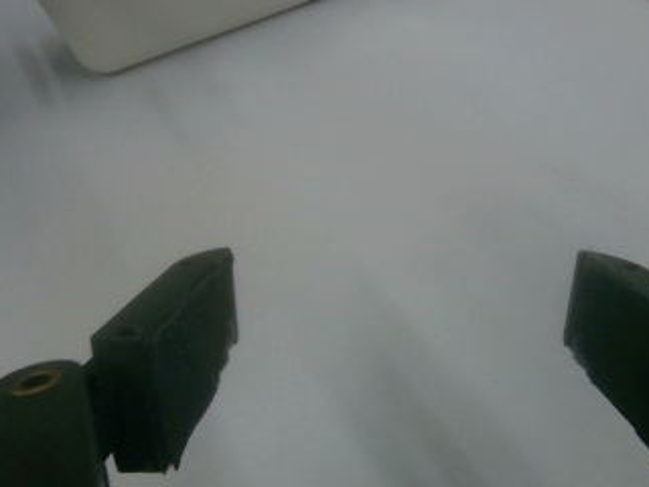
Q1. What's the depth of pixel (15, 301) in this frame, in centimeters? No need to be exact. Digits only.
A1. 21

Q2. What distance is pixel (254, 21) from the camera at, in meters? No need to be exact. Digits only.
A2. 0.34

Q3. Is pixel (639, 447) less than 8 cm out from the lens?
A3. no

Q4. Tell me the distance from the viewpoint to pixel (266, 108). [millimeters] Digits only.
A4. 278

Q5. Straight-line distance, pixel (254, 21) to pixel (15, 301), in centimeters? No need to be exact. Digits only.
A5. 25

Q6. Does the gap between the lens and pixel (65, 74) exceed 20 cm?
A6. yes

